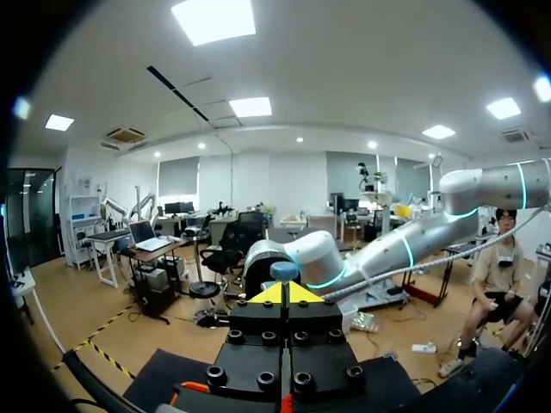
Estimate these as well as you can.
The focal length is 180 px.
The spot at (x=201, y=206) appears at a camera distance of 501.2 centimeters.
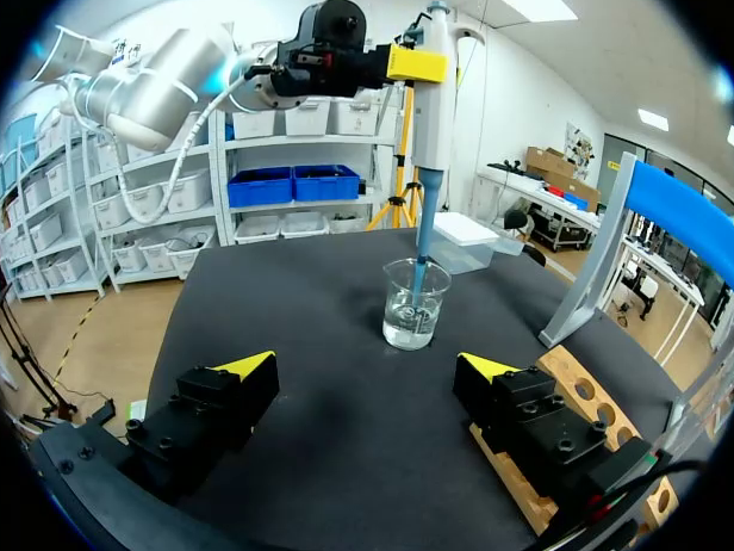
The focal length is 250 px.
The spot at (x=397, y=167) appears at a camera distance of 151.7 centimeters.
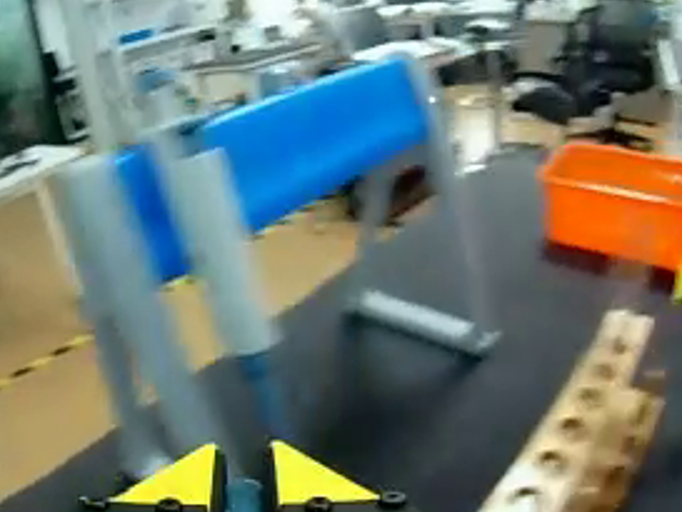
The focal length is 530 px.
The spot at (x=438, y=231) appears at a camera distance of 71.5 centimeters.
